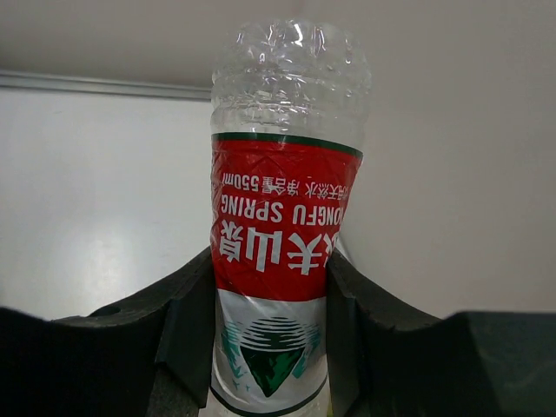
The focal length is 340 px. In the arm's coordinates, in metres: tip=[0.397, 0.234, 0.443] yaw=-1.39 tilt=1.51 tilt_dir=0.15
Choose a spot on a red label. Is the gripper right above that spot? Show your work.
Red label: pixel (282, 187)
Going straight down, the gripper lands at: (272, 249)
Error right in the image ≈ -0.017 m (as if seen from straight overhead; perspective puts the point's pixel right of the landing spot)
Error up in the image ≈ -0.007 m (as if seen from straight overhead; perspective puts the point's pixel above the landing spot)
Image right, in the arm's axes = (cos(yaw), sin(yaw)) = (cos(-1.39), sin(-1.39)) = (0.180, -0.984)
Image up, in the arm's axes = (-sin(yaw), cos(yaw)) = (0.984, 0.180)
Move = error right · image right + error up · image up = -0.017 · (0.180, -0.984) + (-0.007) · (0.984, 0.180) = (-0.010, 0.015) m
Goal = tip + move = (0.397, 0.234) + (-0.010, 0.015) = (0.387, 0.249) m
Distance to move = √((-0.010)² + 0.015²) = 0.018 m
Lined up (within 0.02 m)? 0.018 < 0.02, so yes
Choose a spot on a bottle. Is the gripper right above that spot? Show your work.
Bottle: pixel (292, 78)
Going straight down, the gripper lands at: (272, 249)
Error right in the image ≈ -0.022 m (as if seen from straight overhead; perspective puts the point's pixel right of the landing spot)
Error up in the image ≈ 0.019 m
Image right, in the arm's axes = (cos(yaw), sin(yaw)) = (cos(-1.39), sin(-1.39)) = (0.180, -0.984)
Image up, in the arm's axes = (-sin(yaw), cos(yaw)) = (0.984, 0.180)
Move = error right · image right + error up · image up = -0.022 · (0.180, -0.984) + 0.019 · (0.984, 0.180) = (0.015, 0.025) m
Goal = tip + move = (0.397, 0.234) + (0.015, 0.025) = (0.412, 0.259) m
Distance to move = √(0.015² + 0.025²) = 0.029 m
Lined up (within 0.02 m)? 0.029 ≥ 0.02, so no
